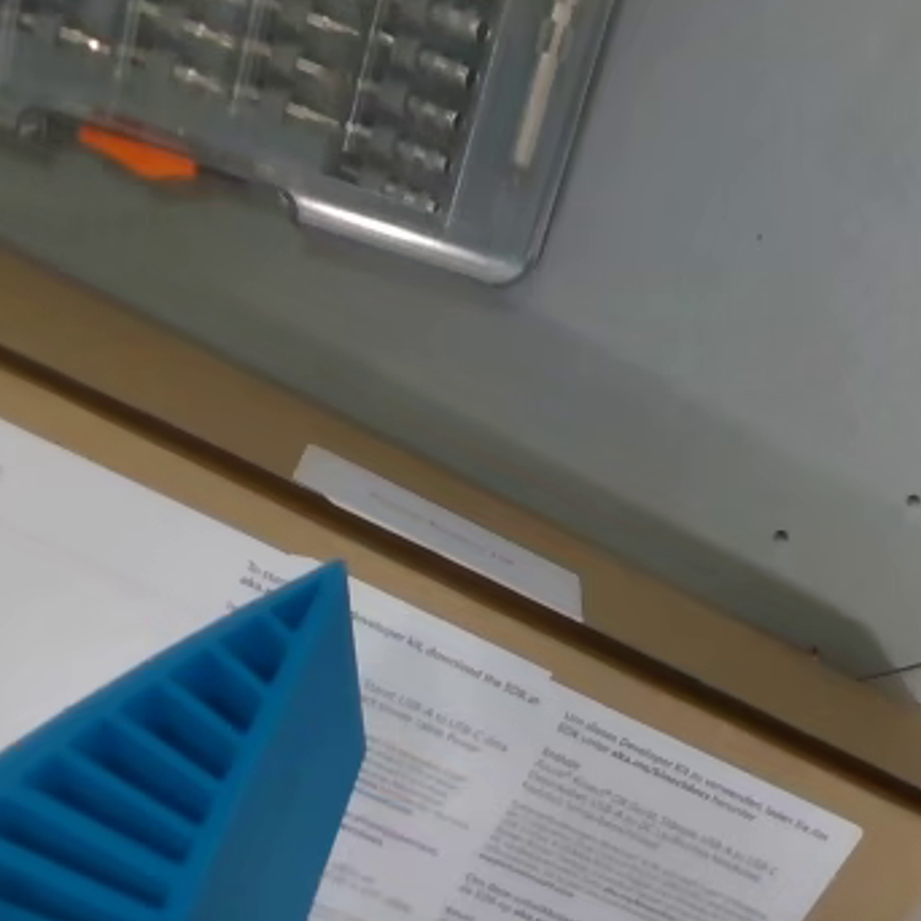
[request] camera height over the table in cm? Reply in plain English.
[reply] The camera is at 39.8 centimeters.
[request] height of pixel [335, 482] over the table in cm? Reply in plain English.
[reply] It's 4.6 centimeters up.
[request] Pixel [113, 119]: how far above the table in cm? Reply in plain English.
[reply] It's 1.7 centimeters up.
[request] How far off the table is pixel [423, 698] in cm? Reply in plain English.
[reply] It's 6.0 centimeters up.
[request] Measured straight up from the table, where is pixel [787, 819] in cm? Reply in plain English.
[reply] It's 6.0 centimeters up.
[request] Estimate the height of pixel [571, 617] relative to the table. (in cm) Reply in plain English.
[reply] Its height is 5.7 centimeters.
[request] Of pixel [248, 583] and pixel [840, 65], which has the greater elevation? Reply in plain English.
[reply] Pixel [248, 583] is higher.
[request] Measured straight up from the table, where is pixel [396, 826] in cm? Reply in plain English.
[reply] Its height is 5.9 centimeters.
